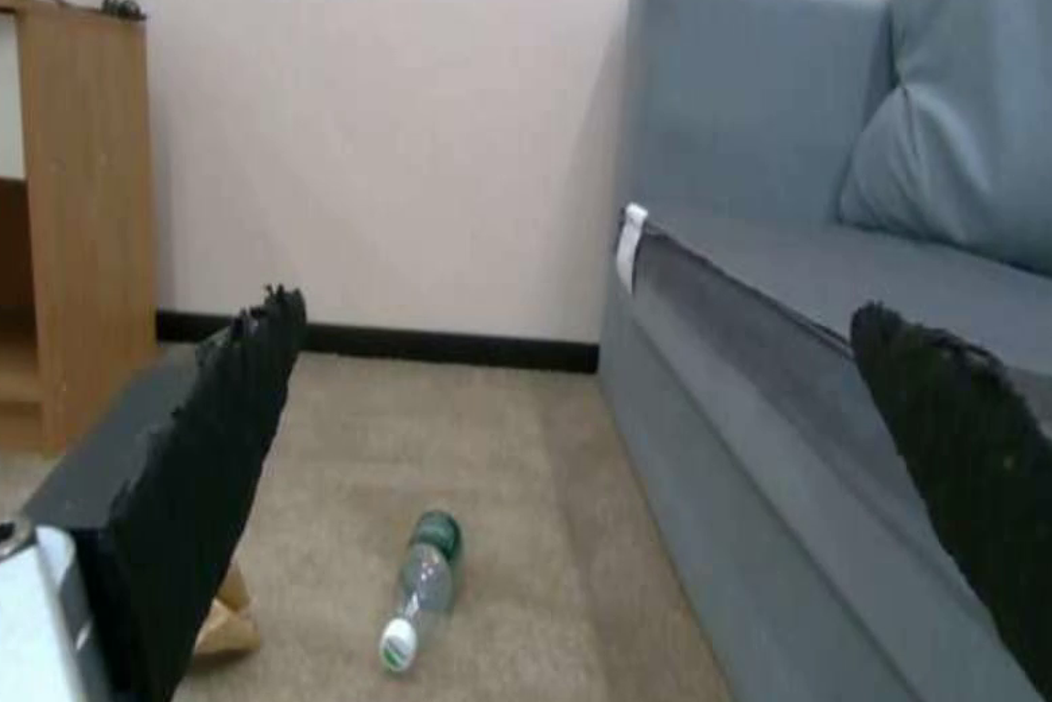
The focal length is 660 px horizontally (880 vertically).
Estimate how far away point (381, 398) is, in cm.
115.7
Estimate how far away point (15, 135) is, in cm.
79.1
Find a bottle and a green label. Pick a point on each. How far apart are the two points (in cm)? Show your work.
Bottle: pixel (426, 580), depth: about 67.5 cm
Green label: pixel (435, 528), depth: about 72.1 cm
Gap across the image: about 2.9 cm
Depth gap = 72.1 - 67.5 = 4.6 cm
Straight-line distance = sqrt(gap across the image^2 + depth gap^2) = sqrt(2.9^2 + 4.6^2) = 5.4 cm
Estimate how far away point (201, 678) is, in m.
0.600
